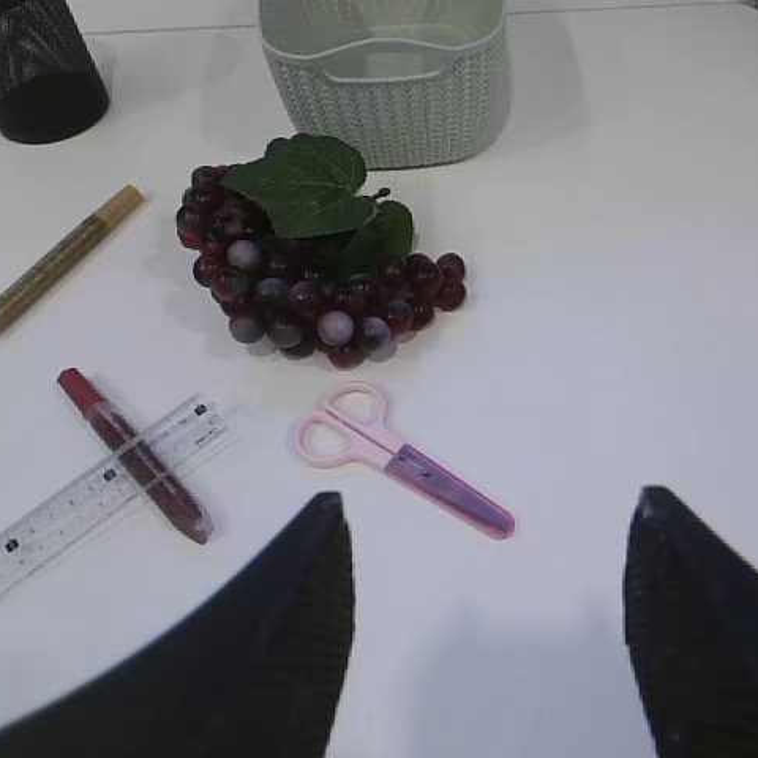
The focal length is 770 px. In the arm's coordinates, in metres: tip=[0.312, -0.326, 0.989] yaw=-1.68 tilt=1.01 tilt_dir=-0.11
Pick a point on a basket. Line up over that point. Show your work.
Basket: pixel (382, 73)
Going straight down, the gripper lands at: (477, 726)
Error right in the image ≈ -0.052 m
Error up in the image ≈ 0.342 m
Image right, in the arm's axes = (cos(yaw), sin(yaw)) = (cos(-1.68), sin(-1.68)) = (-0.109, -0.994)
Image up, in the arm's axes = (-sin(yaw), cos(yaw)) = (0.994, -0.109)
Move = error right * image right + error up * image up = -0.052 * (-0.109, -0.994) + 0.342 * (0.994, -0.109) = (0.346, 0.014) m
Goal = tip + move = (0.312, -0.326) + (0.346, 0.014) = (0.658, -0.312) m
Length of the move = sqrt(0.346^2 + 0.014^2) = 0.346 m
Lined up before the move (within 0.02 m)? 0.346 >= 0.02, so no
